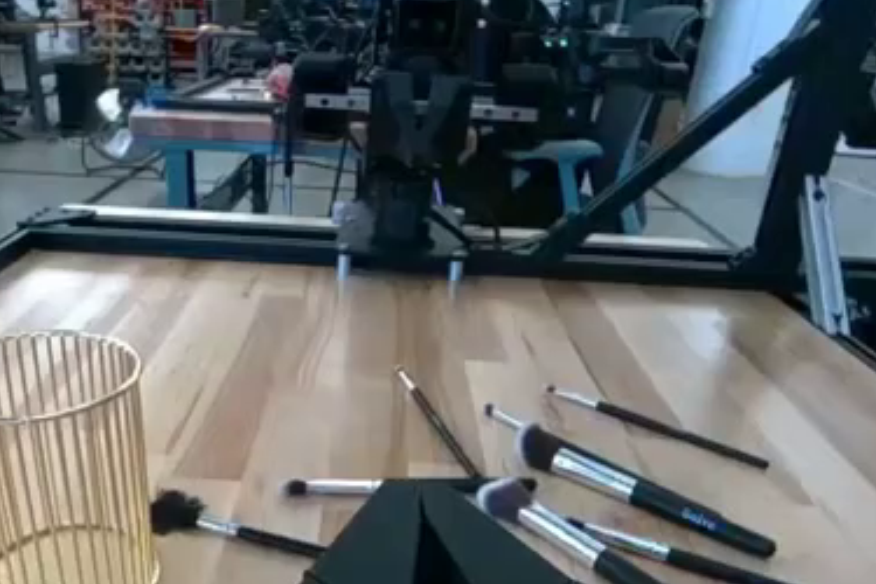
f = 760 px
(1) Pulling the dark-handled brush seen at <178, 512> toward the side edge of the photo it's closest to: right or left?
Solution: left
(2) After a horizontal flip of the picture, which one should I tell a viewer is the rightmost, the black handle seen at <615, 568> or the dark-handled brush seen at <178, 512>?
Solution: the dark-handled brush
